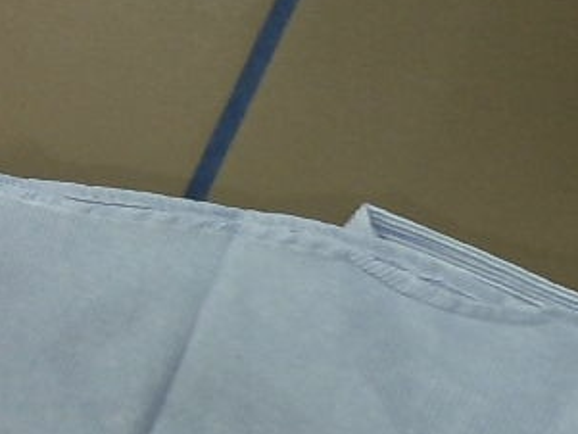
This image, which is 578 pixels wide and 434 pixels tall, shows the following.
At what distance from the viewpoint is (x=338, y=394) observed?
13.99 inches

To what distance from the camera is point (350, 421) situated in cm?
35.3

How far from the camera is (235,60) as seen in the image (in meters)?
0.386

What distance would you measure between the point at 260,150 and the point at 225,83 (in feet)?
0.109

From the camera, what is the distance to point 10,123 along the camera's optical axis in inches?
16.28

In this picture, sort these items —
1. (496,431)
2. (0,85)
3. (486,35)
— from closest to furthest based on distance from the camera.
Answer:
1. (496,431)
2. (486,35)
3. (0,85)

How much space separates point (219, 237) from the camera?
375 mm

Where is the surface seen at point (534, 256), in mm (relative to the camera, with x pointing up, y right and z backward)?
(-16, 97, -345)

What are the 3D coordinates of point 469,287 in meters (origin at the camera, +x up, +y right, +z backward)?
(-0.027, 0.071, -0.343)

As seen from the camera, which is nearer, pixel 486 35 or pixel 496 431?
pixel 496 431

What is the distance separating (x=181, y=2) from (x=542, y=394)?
0.225 meters

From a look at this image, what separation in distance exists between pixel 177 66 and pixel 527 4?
151 millimetres

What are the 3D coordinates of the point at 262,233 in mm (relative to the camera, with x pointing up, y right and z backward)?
(-7, -11, -370)

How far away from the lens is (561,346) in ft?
1.087

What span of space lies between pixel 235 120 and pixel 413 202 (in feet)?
0.280

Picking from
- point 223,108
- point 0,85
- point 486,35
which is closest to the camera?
point 486,35

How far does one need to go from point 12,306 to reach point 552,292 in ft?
0.758

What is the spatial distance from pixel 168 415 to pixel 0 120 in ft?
0.506

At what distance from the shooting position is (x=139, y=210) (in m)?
0.384

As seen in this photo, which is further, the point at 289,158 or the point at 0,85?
the point at 0,85

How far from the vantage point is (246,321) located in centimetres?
36.9

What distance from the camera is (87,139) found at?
0.402 meters

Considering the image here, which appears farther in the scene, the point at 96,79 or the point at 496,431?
the point at 96,79
